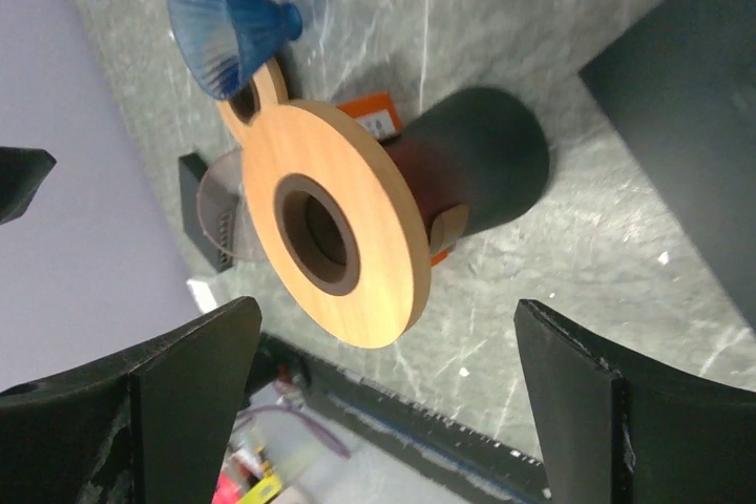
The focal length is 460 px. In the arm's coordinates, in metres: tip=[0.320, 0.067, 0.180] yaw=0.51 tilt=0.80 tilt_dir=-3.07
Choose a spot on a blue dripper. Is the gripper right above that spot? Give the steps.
Blue dripper: at (250, 21)
Spot straight below the gripper: (602, 165)
Gap right in the image ≈ -0.243 m
Gap up in the image ≈ 0.061 m
Image right, in the arm's axes = (cos(yaw), sin(yaw)) = (cos(0.51), sin(0.51)) = (0.873, 0.488)
Image up, in the arm's axes = (-sin(yaw), cos(yaw)) = (-0.488, 0.873)
Move = gap right × image right + gap up × image up = -0.243 × (0.873, 0.488) + 0.061 × (-0.488, 0.873) = (-0.242, -0.065) m
Goal = tip + move = (0.320, 0.067) + (-0.242, -0.065) = (0.078, 0.002) m
Distance to move = √((-0.242)² + (-0.065)²) = 0.251 m
Lined up (within 0.02 m)? 0.251 ≥ 0.02, so no
